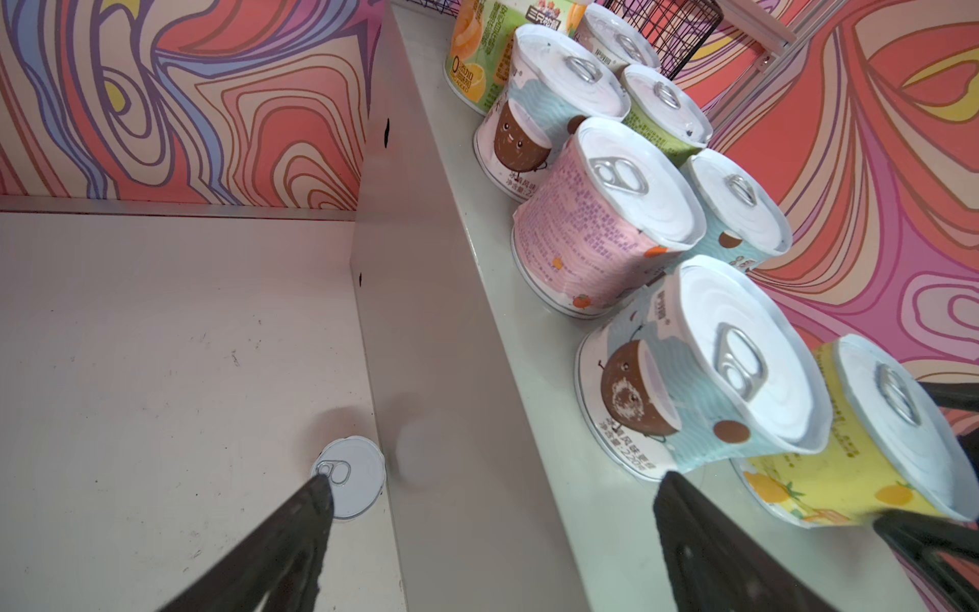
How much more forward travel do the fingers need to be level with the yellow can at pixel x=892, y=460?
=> The fingertips would come level with the yellow can at pixel x=892, y=460 after a forward move of 29 mm.
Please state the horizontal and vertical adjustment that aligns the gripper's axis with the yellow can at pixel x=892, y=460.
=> The sideways and vertical offset from the gripper's axis to the yellow can at pixel x=892, y=460 is 156 mm to the right and 24 mm down.
